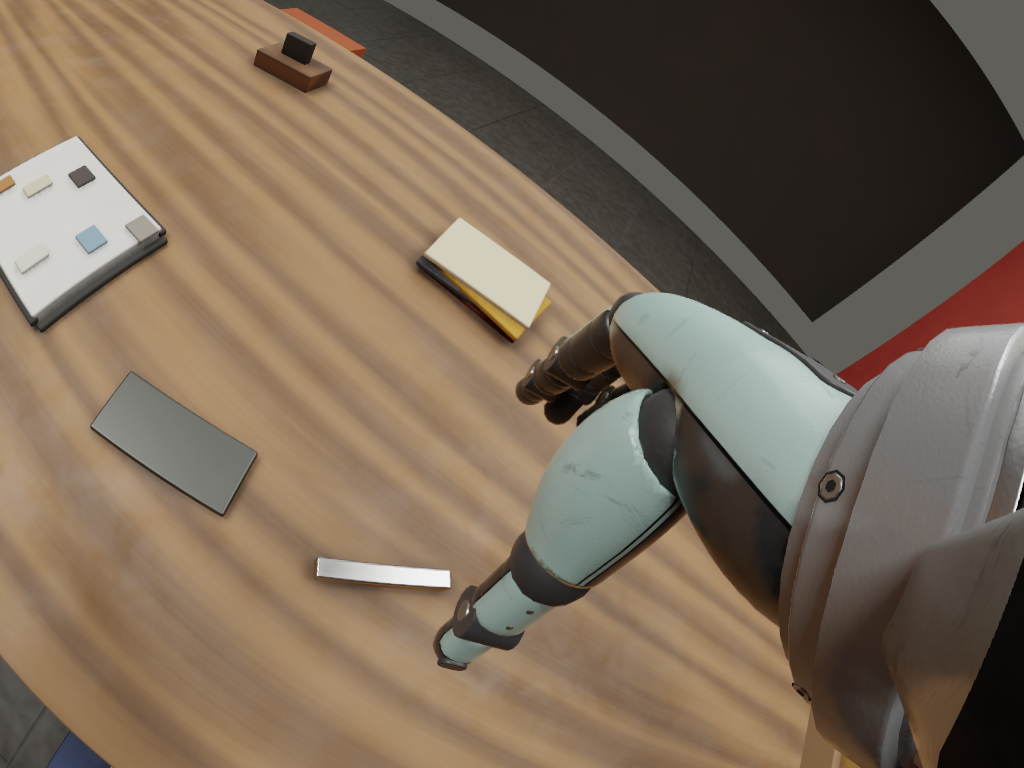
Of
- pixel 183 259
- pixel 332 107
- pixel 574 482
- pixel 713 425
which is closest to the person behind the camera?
pixel 713 425

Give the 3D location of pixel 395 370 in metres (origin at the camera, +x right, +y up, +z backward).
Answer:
(-0.093, 0.011, -0.371)

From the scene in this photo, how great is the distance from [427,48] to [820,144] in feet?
10.395

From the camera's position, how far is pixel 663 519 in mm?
88

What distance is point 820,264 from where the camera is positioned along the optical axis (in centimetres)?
365.7

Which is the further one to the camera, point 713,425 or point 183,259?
point 183,259

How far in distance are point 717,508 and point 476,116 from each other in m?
2.819

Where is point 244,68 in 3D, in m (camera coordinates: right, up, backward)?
(-0.349, 0.411, -0.458)

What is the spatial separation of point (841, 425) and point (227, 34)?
81.1cm

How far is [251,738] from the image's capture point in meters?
0.190

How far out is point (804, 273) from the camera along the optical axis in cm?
378.4

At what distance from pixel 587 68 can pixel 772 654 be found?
14.152 ft

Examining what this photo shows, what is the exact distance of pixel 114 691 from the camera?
0.159 meters

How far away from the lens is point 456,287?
1.432 ft

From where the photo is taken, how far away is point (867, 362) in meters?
2.193

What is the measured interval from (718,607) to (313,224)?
55.0 centimetres

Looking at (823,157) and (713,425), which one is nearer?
(713,425)

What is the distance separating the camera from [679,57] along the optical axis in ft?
10.190

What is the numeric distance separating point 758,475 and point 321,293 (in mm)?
374

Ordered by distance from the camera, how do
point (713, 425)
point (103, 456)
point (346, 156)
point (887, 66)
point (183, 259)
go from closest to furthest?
1. point (713, 425)
2. point (103, 456)
3. point (183, 259)
4. point (346, 156)
5. point (887, 66)

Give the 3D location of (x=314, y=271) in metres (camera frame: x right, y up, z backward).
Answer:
(-0.168, 0.096, -0.375)

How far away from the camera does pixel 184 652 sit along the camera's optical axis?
0.644 feet

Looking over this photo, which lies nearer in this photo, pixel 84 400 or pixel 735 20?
pixel 84 400
